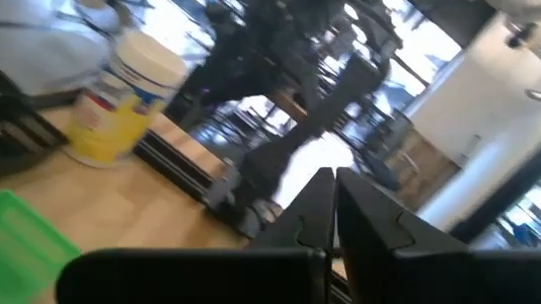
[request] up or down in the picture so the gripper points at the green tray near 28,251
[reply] down
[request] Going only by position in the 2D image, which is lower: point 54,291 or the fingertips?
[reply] point 54,291
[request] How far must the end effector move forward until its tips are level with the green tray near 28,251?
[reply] 0.180m
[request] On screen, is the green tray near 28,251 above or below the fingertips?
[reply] below
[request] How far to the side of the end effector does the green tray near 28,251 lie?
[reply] left 0.308m
